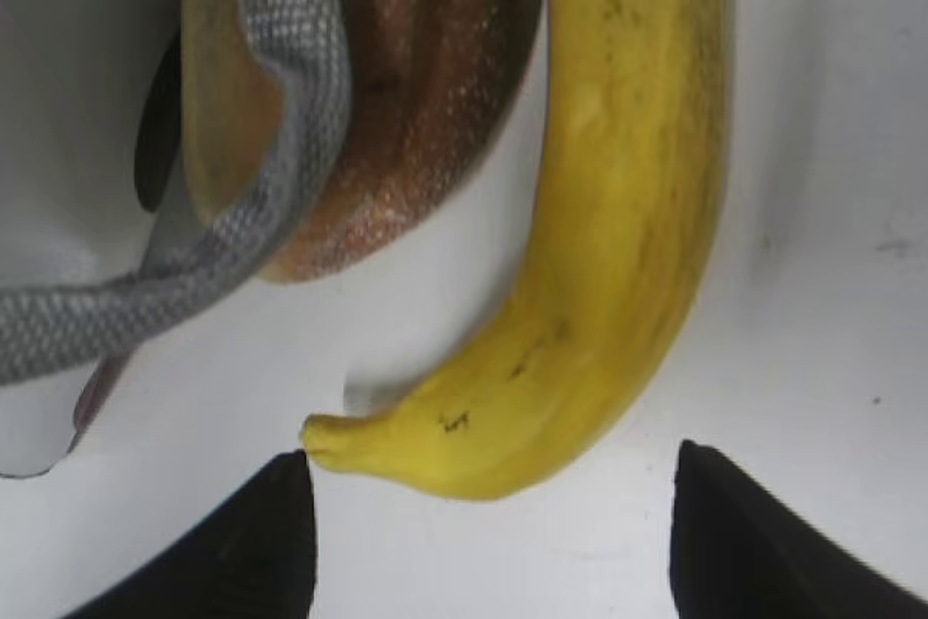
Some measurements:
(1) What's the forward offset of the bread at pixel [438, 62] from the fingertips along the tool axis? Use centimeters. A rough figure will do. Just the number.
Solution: 6
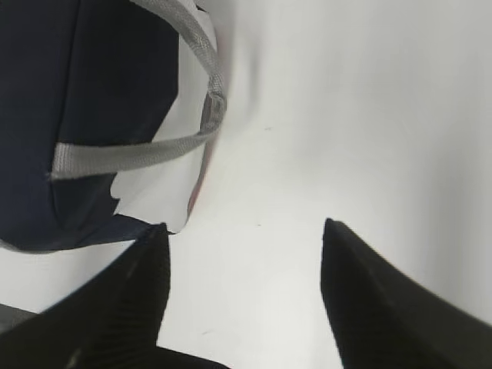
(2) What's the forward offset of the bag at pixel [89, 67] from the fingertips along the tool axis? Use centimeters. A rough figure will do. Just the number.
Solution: 11
